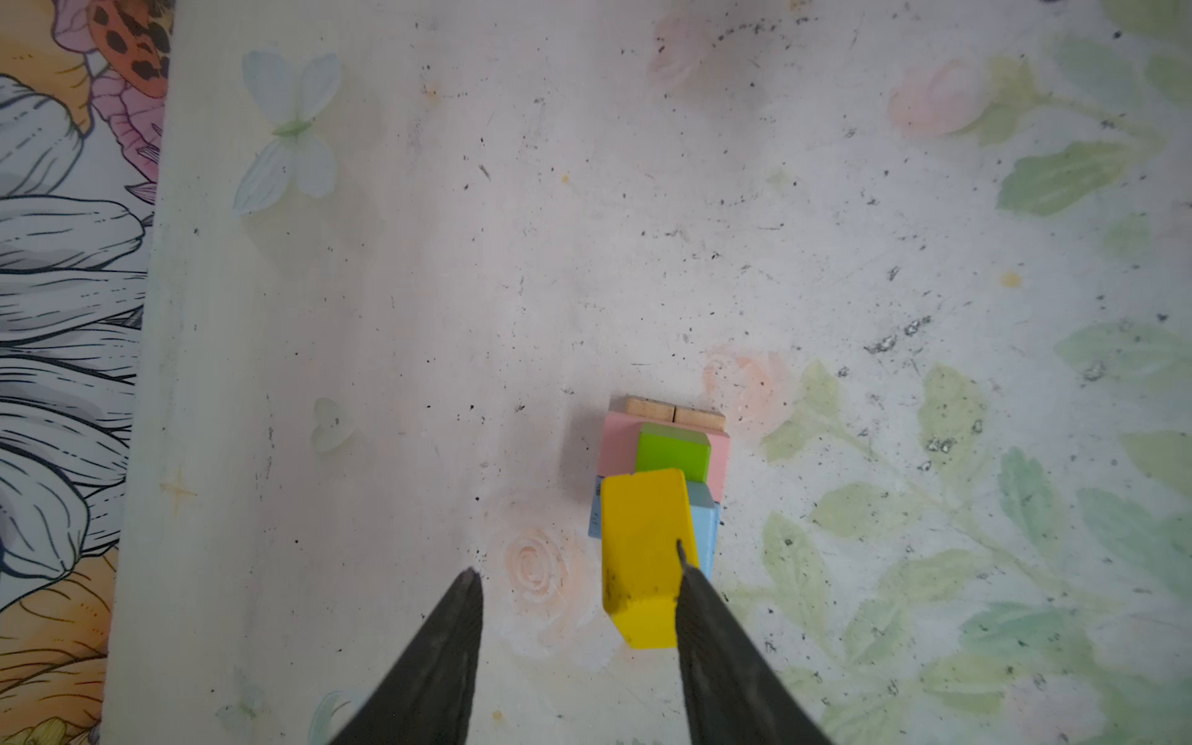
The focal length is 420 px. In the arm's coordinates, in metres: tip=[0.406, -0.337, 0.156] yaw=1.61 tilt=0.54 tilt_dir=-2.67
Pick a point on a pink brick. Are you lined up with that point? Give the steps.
Pink brick: at (616, 444)
Spot straight below the gripper: (603, 544)
Offset right in the picture: about -0.008 m (measured parallel to the ground, though from here the point appears right of the landing spot)
Offset up in the picture: about 0.014 m
Picture right, in the arm's axes = (cos(yaw), sin(yaw)) = (cos(1.61), sin(1.61)) = (-0.039, 0.999)
Picture up, in the arm's axes = (-sin(yaw), cos(yaw)) = (-0.999, -0.039)
Move = offset right * picture right + offset up * picture up = -0.008 * (-0.039, 0.999) + 0.014 * (-0.999, -0.039) = (-0.014, -0.009) m
New position = tip + move = (0.406, -0.337) + (-0.014, -0.009) = (0.392, -0.346) m
Distance to move = sqrt((-0.014)^2 + (-0.009)^2) = 0.017 m
Lined up (within 0.02 m)? 0.017 < 0.02, so yes
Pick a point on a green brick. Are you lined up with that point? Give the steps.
Green brick: at (670, 447)
Spot straight below the gripper: (603, 544)
Offset right in the picture: about 0.018 m
Offset up in the picture: about 0.019 m
Picture right, in the arm's axes = (cos(yaw), sin(yaw)) = (cos(1.61), sin(1.61)) = (-0.039, 0.999)
Picture up, in the arm's axes = (-sin(yaw), cos(yaw)) = (-0.999, -0.039)
Move = offset right * picture right + offset up * picture up = 0.018 * (-0.039, 0.999) + 0.019 * (-0.999, -0.039) = (-0.020, 0.017) m
New position = tip + move = (0.406, -0.337) + (-0.020, 0.017) = (0.386, -0.320) m
Distance to move = sqrt((-0.020)^2 + 0.017^2) = 0.026 m
Lined up (within 0.02 m)? 0.026 >= 0.02, so no
